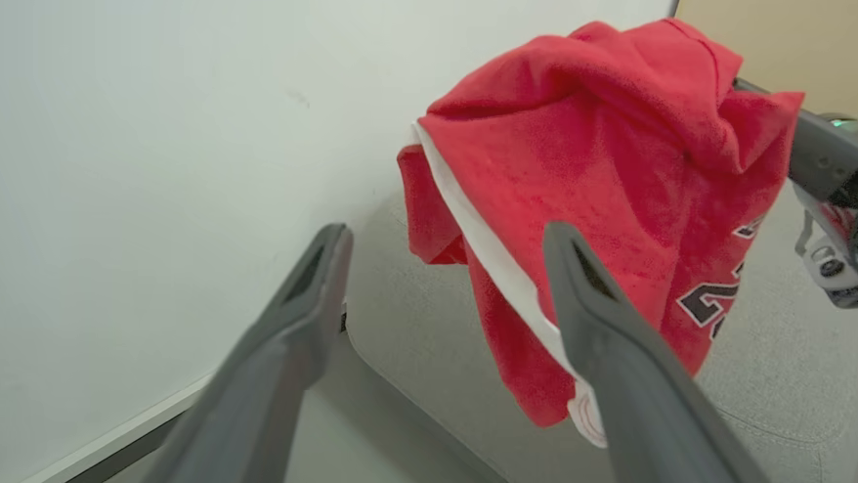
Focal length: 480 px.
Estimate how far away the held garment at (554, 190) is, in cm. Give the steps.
Physical size ≈ 14.1 cm
Edges: (425, 115), (735, 297)
Size in pixels = √((735 − 425)² + (297 − 115)²) = 359 px
Distance from the camera = focal length × physical size ÷ size in pixels = 480 × 14.1 ÷ 359 = 18.9 cm
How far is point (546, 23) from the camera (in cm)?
101.0
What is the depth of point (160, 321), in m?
0.569
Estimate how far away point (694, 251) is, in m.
0.182
